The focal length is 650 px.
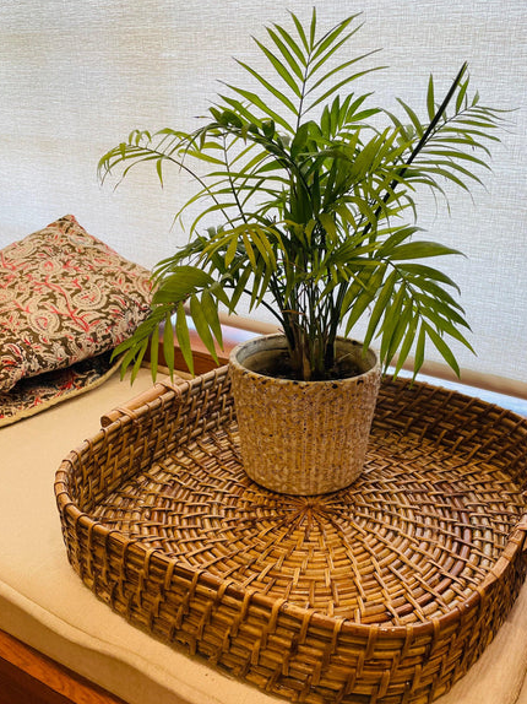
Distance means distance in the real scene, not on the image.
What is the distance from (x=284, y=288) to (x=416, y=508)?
296mm

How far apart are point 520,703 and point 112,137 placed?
1.26 meters

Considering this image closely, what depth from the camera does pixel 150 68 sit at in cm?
129

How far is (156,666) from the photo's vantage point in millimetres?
601

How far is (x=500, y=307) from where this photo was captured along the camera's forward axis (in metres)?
1.03

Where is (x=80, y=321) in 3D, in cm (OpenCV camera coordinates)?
(-32, -5, 116)

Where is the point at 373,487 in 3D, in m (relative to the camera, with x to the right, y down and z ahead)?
(0.14, 0.17, 0.79)

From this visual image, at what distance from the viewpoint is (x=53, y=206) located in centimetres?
157

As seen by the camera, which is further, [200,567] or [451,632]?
[200,567]

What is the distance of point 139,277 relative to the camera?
4.19 ft

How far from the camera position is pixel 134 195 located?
4.59ft

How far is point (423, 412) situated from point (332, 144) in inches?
16.2

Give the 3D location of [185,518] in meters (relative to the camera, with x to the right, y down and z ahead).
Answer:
(-0.09, 0.19, 0.73)

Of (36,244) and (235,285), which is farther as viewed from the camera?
(36,244)

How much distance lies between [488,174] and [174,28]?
0.65 metres

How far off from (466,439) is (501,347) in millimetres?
250

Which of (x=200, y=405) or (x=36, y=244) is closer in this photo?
(x=200, y=405)

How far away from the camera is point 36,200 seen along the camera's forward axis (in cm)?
159

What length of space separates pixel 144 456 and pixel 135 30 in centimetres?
89

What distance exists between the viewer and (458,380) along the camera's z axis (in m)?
1.08

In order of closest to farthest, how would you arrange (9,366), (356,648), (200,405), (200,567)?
1. (356,648)
2. (200,567)
3. (200,405)
4. (9,366)

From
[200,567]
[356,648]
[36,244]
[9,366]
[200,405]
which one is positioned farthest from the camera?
[36,244]

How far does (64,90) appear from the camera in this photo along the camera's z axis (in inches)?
56.6
